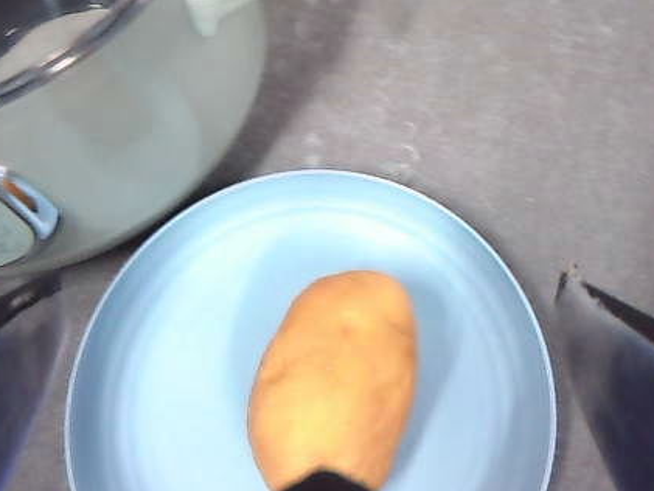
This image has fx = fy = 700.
> Looking at the picture, what's the actual width of the potato in inches?
2.4 inches
> What is the distance between the plate at column 176, row 345 and the potato at column 336, row 376, measured point to point in inches?
4.0 inches
> How do the plate and the potato compare, which is closer to the camera?
the potato
